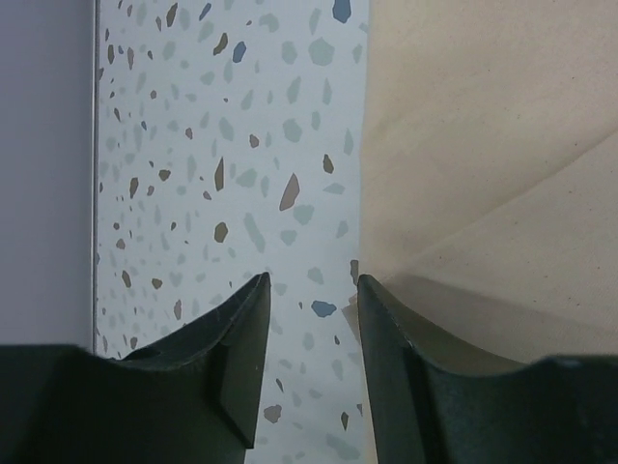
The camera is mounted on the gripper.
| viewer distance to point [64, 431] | 33 mm. |
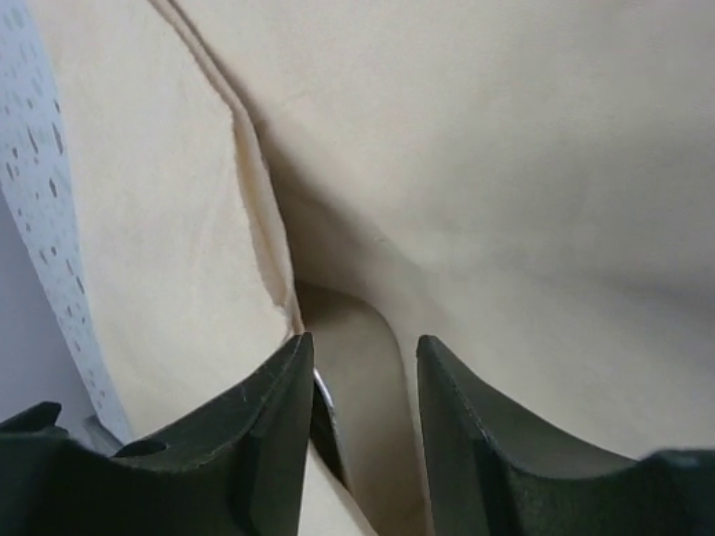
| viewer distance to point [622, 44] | 127 mm. |
